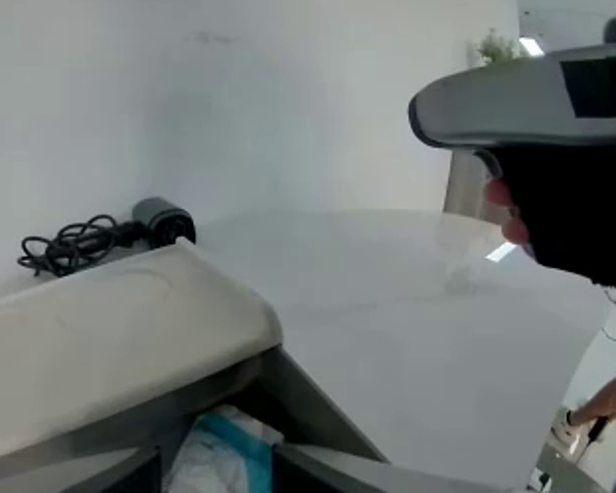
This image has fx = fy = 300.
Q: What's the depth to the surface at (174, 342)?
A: about 134 mm
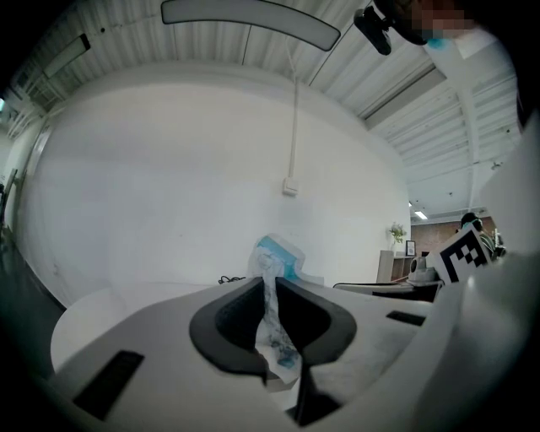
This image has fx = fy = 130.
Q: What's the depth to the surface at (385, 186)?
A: about 1119 mm
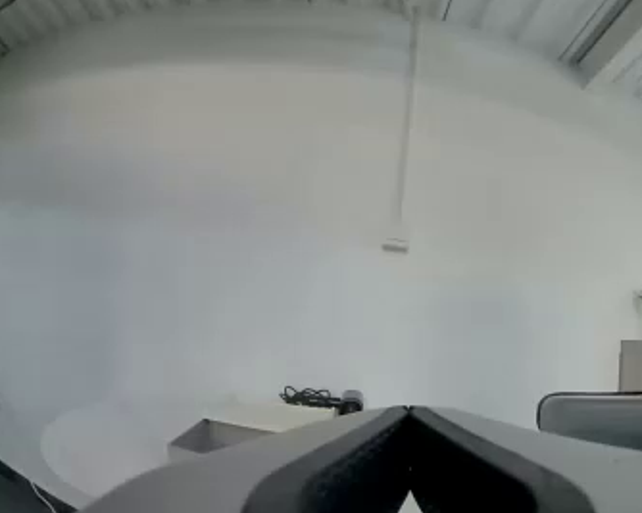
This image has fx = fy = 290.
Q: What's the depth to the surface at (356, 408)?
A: about 748 mm
